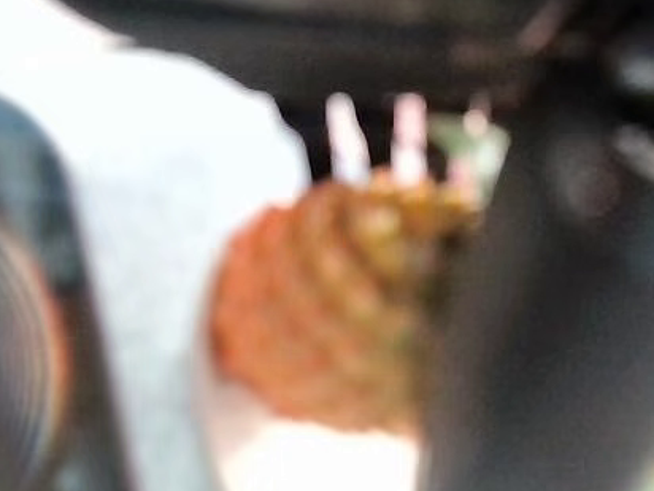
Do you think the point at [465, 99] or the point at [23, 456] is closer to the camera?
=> the point at [465, 99]
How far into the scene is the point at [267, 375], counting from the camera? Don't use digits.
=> thirteen centimetres
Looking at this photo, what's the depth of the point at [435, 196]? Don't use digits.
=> eleven centimetres
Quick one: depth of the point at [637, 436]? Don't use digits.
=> six centimetres
